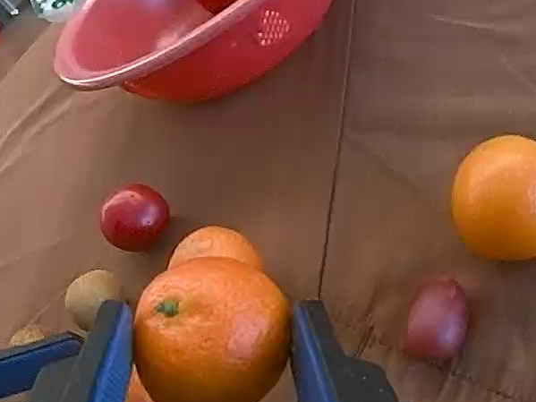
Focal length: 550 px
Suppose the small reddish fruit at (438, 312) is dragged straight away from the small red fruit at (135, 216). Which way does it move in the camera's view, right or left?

right

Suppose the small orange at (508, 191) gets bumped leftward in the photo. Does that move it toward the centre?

yes

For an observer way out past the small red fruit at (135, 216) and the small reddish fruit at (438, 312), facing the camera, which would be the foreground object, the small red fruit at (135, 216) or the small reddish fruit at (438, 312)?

the small red fruit

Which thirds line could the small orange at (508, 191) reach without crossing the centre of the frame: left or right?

right

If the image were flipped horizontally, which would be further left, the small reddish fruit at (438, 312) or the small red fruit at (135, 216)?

the small reddish fruit

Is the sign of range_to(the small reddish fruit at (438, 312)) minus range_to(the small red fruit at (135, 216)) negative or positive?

negative

